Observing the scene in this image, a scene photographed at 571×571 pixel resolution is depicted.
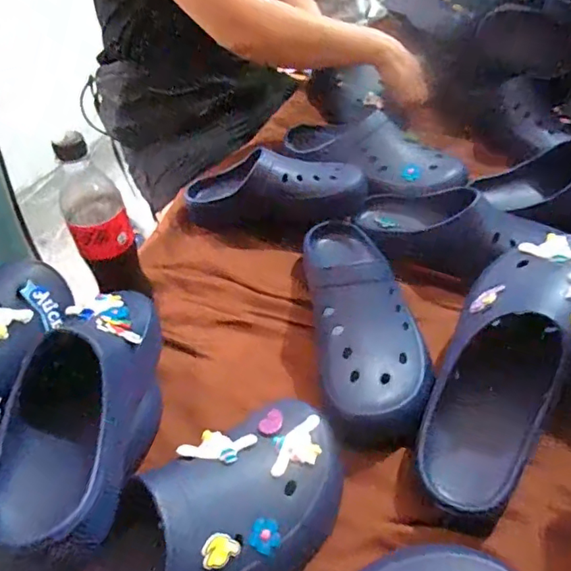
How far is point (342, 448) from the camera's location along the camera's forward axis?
1.543 feet

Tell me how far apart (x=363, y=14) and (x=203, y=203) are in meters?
1.14

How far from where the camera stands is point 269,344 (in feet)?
2.04

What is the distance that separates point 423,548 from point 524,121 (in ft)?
2.25

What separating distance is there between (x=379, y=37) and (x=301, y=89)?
0.26m

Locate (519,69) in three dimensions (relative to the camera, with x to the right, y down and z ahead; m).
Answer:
(0.385, -0.356, 0.850)

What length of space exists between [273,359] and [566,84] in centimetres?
63.8

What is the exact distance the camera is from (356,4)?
1.56m

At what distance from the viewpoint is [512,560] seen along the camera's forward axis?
43.1cm

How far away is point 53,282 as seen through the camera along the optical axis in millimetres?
528

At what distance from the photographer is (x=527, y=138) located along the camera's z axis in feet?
2.67

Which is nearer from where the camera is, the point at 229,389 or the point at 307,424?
the point at 307,424

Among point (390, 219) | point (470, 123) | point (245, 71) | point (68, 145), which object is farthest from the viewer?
point (245, 71)

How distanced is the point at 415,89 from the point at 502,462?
64.2cm

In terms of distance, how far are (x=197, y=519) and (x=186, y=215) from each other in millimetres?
462

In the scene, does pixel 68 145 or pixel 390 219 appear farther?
pixel 390 219

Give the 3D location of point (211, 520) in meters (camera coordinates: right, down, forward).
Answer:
(-0.054, 0.174, 0.386)

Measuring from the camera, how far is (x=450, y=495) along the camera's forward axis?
43.6 cm

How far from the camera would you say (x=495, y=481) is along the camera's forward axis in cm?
43.2

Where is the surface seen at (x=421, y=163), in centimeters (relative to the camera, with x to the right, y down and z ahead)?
(19.5, -17.5, 74.2)

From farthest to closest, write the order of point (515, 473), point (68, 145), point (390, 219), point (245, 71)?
point (245, 71) → point (390, 219) → point (68, 145) → point (515, 473)

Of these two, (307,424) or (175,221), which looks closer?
(307,424)

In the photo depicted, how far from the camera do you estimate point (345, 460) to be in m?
0.47
